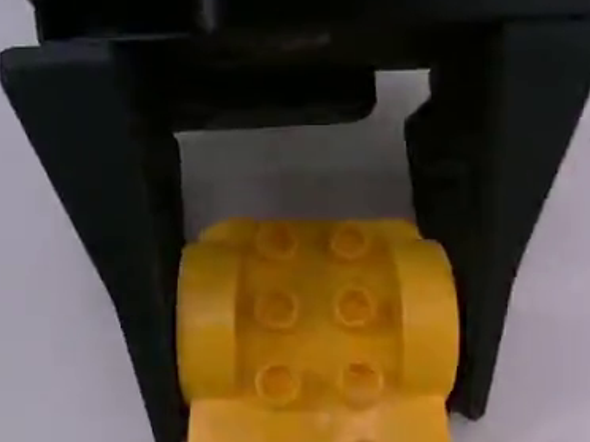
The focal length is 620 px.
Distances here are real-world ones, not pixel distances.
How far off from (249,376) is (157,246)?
32mm

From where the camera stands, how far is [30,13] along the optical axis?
206mm

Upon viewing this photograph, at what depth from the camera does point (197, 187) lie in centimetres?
17.2

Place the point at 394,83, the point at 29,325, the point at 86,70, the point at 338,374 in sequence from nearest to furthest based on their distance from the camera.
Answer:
1. the point at 86,70
2. the point at 338,374
3. the point at 29,325
4. the point at 394,83

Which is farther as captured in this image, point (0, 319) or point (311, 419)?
point (0, 319)

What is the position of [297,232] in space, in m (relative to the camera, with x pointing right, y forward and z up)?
(0.001, 0.135, -0.003)

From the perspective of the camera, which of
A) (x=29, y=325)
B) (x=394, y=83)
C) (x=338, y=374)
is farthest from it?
(x=394, y=83)

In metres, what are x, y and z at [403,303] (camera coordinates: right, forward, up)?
(0.021, 0.120, -0.016)

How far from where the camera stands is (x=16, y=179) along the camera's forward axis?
17.2 centimetres

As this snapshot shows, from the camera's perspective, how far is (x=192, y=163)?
176 millimetres

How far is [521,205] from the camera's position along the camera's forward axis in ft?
0.373

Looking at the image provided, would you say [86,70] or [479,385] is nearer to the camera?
[86,70]

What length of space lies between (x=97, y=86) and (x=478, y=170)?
67 mm

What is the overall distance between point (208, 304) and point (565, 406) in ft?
0.292

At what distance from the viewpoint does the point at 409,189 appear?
174mm

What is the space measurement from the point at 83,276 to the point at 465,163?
9.7cm

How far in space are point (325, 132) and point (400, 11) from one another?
8.1 centimetres

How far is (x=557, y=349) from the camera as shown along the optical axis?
15.0 centimetres

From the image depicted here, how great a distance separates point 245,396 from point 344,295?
0.094 feet

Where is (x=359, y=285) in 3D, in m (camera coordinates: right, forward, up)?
(0.013, 0.128, -0.014)

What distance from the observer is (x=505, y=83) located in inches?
4.21

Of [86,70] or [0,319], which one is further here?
[0,319]

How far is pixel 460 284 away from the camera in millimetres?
123
